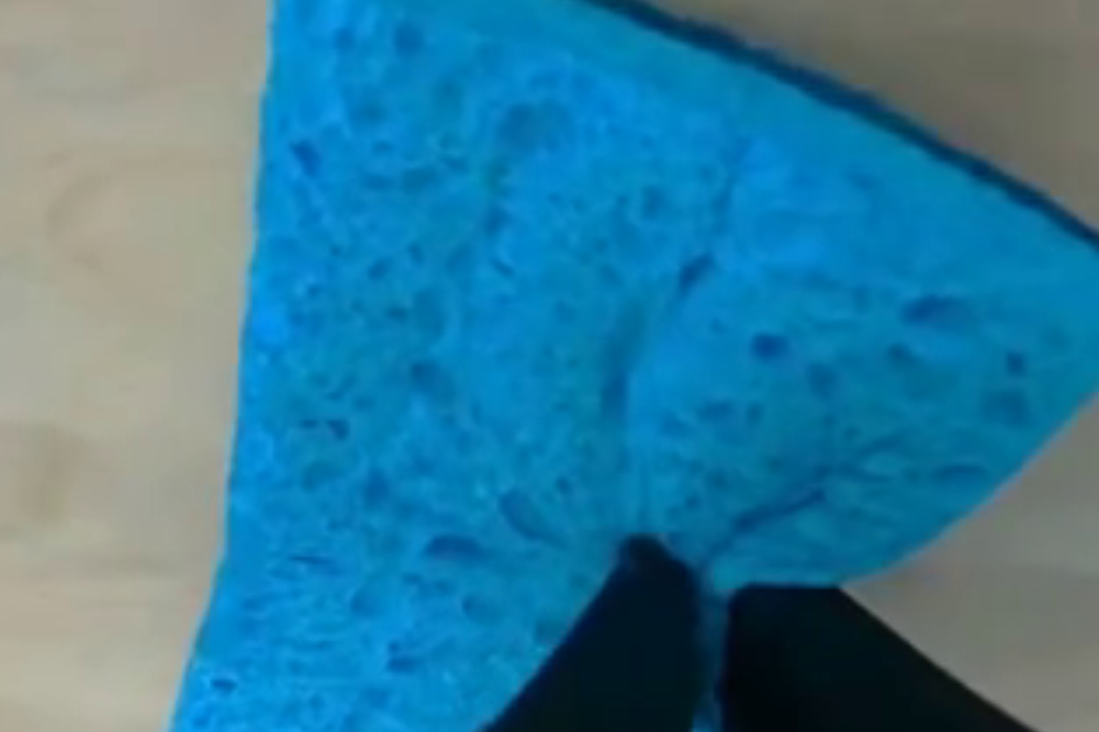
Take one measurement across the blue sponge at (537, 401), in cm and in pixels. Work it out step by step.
Physical size ≈ 6.6 cm
Edges: (244, 359), (1013, 471)
Size in the image = √((1013 - 244)² + (471 - 359)²) = 777 px
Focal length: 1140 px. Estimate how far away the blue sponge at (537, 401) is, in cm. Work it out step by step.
Depth = focal length × physical size / size in the image = 1140 × 6.6 / 777 = 9.7 cm
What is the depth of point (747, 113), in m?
0.08
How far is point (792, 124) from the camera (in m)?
0.08
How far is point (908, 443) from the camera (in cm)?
9.0
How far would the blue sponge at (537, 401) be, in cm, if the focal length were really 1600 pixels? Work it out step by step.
Depth = focal length × physical size / size in the image = 1600 × 6.6 / 777 = 13.6 cm
